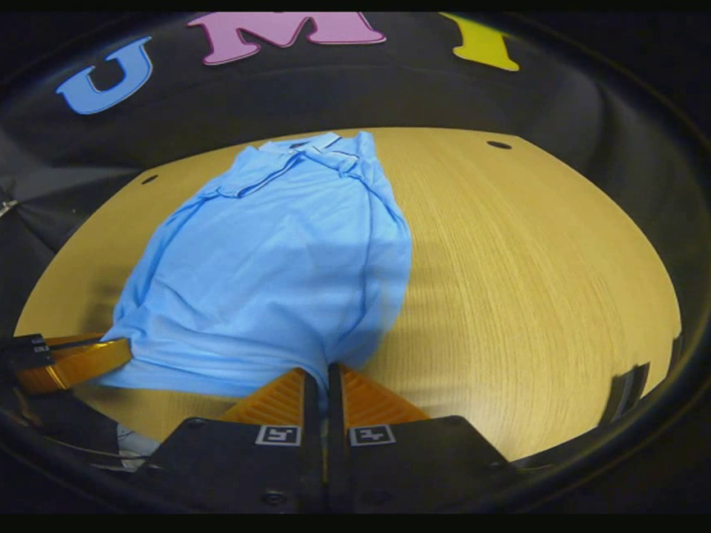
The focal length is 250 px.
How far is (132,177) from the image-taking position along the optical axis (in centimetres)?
56.2

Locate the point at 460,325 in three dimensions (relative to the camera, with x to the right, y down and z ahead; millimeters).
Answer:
(84, 51, 176)

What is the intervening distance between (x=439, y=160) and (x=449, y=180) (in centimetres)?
8.5

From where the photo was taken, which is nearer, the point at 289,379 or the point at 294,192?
the point at 289,379

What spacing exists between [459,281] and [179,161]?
854 mm

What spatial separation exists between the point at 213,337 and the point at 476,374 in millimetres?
203

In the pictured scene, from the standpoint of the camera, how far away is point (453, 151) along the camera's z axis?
407 millimetres

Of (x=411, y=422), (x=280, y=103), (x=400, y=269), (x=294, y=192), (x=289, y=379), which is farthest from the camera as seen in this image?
(x=280, y=103)

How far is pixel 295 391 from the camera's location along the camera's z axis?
10.7cm

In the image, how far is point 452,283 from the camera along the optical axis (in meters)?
0.20

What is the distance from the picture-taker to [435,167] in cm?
35.4

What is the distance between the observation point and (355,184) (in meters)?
0.33

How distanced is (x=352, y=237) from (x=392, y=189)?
11.5 cm

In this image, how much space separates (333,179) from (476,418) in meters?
0.36

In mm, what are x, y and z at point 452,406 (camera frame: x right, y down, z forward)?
(71, 105, 132)

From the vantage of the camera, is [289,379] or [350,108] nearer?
[289,379]

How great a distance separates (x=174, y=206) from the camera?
0.34 meters

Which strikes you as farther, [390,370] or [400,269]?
[400,269]

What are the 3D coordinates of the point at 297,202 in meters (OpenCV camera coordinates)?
(-0.072, -0.094, 0.303)

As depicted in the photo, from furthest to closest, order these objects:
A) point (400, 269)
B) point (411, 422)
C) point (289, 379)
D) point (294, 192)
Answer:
point (294, 192) → point (400, 269) → point (289, 379) → point (411, 422)

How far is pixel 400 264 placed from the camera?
22.0 cm

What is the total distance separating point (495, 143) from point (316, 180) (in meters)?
0.49

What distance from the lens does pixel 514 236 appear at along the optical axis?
240 millimetres
